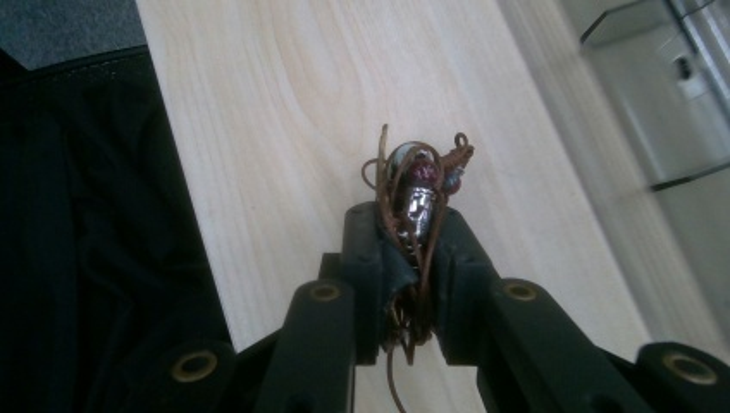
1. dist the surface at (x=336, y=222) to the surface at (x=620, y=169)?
About 10.8 centimetres apart.
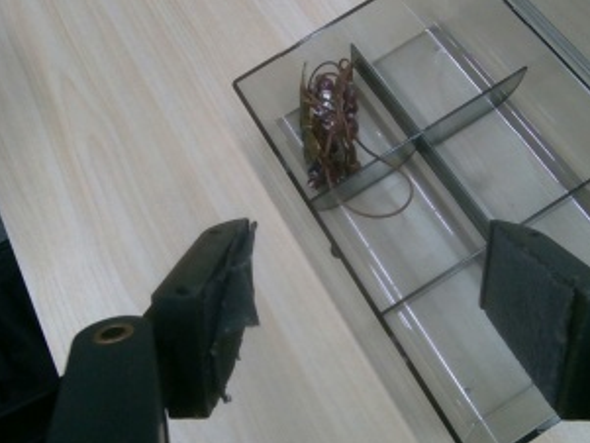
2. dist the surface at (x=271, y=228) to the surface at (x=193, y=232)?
About 4.3 centimetres apart.
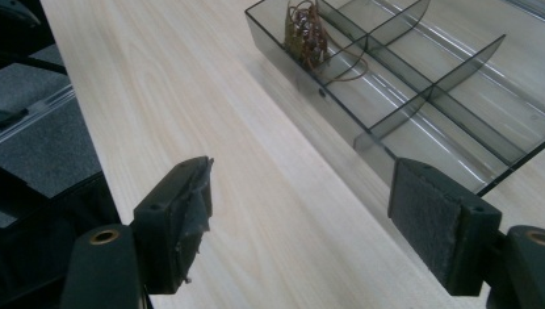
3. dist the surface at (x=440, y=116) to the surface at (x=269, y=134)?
About 11.4 centimetres apart.
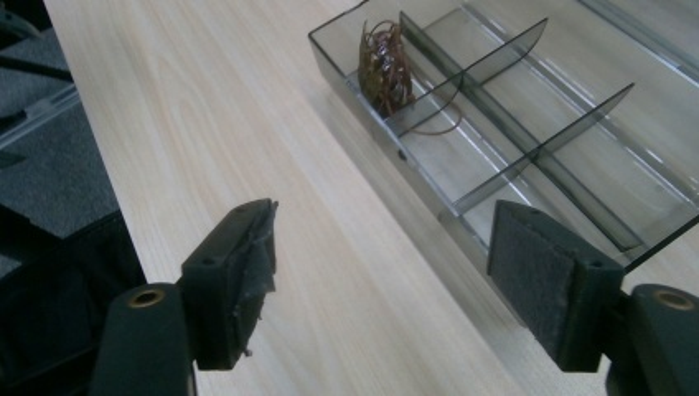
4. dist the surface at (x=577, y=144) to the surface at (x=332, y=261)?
About 15.0 centimetres apart.
